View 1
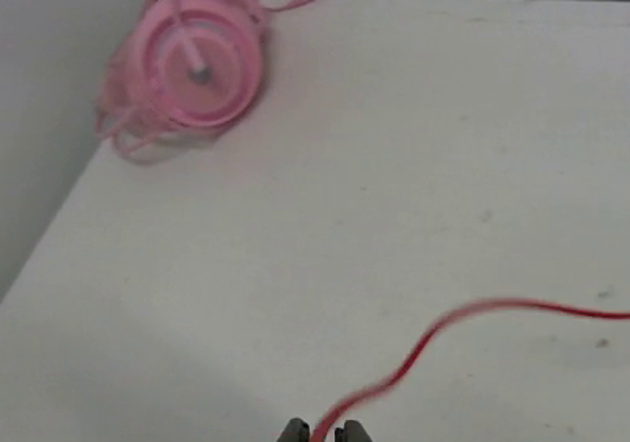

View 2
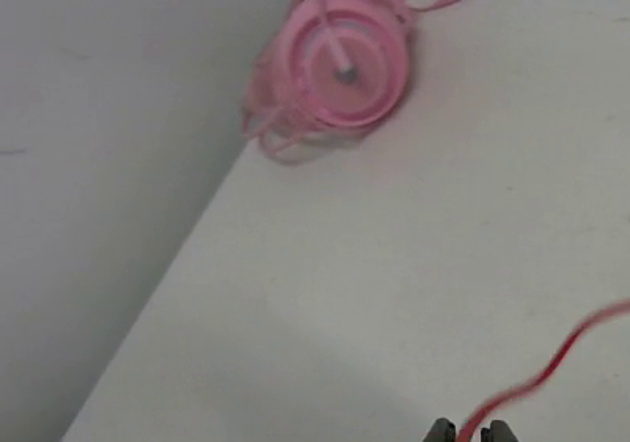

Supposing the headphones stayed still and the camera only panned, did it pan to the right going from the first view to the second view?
no
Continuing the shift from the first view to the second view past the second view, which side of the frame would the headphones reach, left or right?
right
